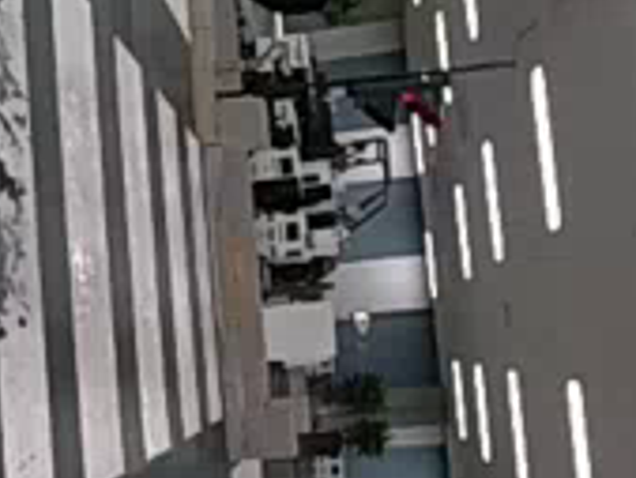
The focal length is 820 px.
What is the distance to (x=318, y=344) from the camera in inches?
363.41

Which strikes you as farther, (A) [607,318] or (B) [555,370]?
(B) [555,370]

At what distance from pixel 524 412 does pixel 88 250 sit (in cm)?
596.6

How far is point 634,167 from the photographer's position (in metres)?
4.93

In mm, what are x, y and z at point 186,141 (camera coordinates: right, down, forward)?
(-1004, -732, 6122)

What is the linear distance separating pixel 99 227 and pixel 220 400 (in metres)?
3.10

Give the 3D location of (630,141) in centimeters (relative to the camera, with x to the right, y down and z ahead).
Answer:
(170.0, -53.4, 495.2)

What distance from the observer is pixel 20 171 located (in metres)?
2.78

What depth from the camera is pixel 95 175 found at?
3.69 m

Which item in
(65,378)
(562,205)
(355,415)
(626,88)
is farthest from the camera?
(355,415)

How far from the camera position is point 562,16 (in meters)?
6.11

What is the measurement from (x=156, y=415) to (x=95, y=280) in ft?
3.73

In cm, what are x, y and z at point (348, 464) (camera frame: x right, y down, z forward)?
(50.3, 413.8, 1501.0)

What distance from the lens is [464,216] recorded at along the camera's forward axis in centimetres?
1088.1

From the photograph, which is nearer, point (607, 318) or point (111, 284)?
point (111, 284)

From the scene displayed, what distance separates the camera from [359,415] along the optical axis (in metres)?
14.64

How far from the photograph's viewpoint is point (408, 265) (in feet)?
47.70

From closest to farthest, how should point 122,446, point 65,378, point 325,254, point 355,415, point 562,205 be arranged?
point 65,378, point 122,446, point 562,205, point 325,254, point 355,415

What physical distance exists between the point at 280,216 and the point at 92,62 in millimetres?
5651

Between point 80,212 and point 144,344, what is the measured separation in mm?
1077

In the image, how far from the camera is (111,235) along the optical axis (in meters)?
3.82

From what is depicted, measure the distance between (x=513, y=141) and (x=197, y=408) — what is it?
4.09 m

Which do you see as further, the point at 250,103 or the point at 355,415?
the point at 355,415
